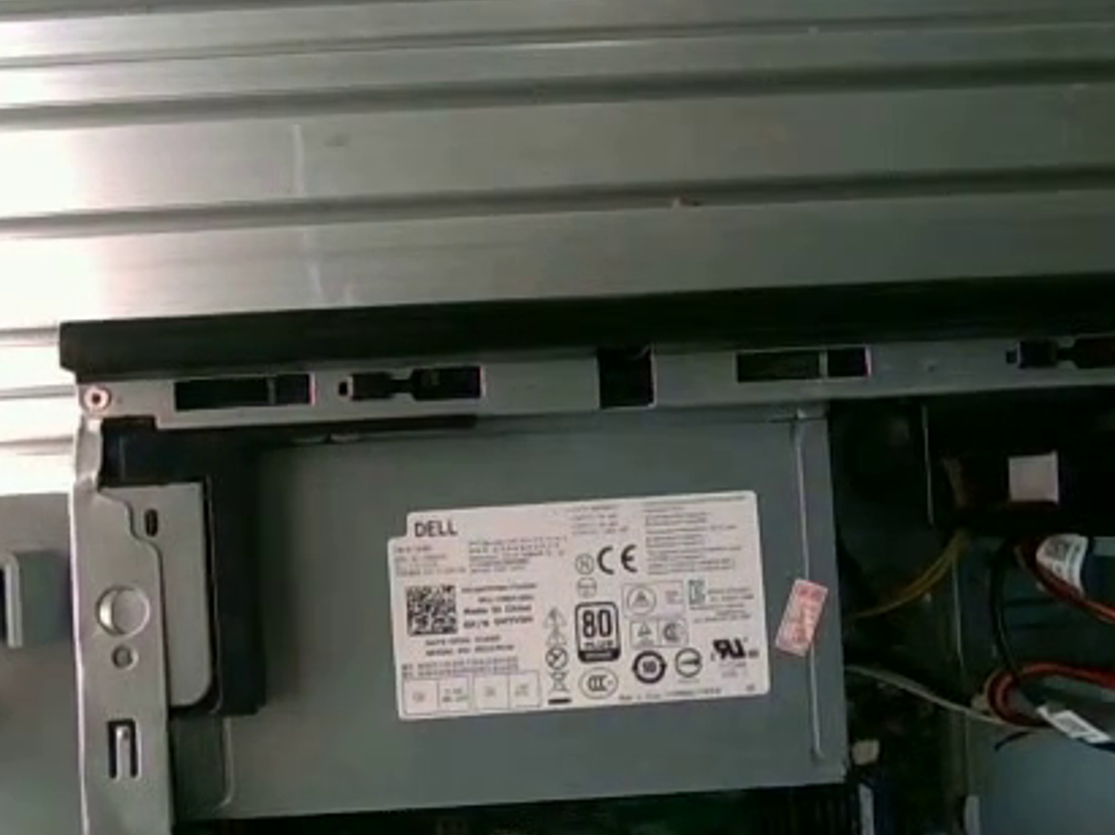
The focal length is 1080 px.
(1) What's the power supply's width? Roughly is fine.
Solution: 8 centimeters
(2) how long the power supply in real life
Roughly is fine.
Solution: 12 centimeters
